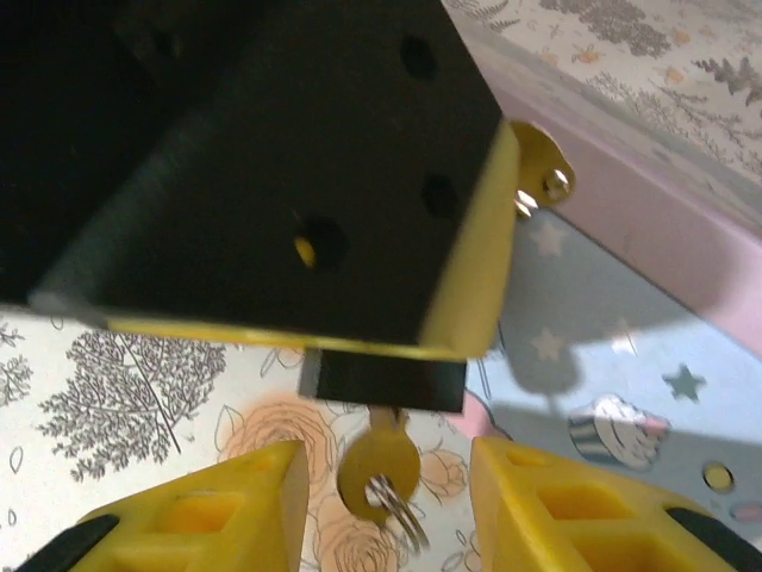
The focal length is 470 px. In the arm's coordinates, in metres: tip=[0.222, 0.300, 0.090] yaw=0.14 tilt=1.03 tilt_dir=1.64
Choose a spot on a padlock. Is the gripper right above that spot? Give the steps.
Padlock: pixel (381, 381)
Where the gripper would land: (390, 462)
Error right in the picture ≈ -0.004 m
Error up in the picture ≈ 0.008 m
Picture right, in the arm's axes = (cos(yaw), sin(yaw)) = (cos(0.14), sin(0.14)) = (0.990, 0.140)
Picture up, in the arm's axes = (-sin(yaw), cos(yaw)) = (-0.140, 0.990)
Move = error right × picture right + error up × picture up = -0.004 × (0.990, 0.140) + 0.008 × (-0.140, 0.990) = (-0.005, 0.007) m
New position = tip + move = (0.222, 0.300) + (-0.005, 0.007) = (0.217, 0.307) m
Length of the move = √((-0.005)² + 0.007²) = 0.009 m
Lined up (within 0.02 m)? 0.009 < 0.02, so yes
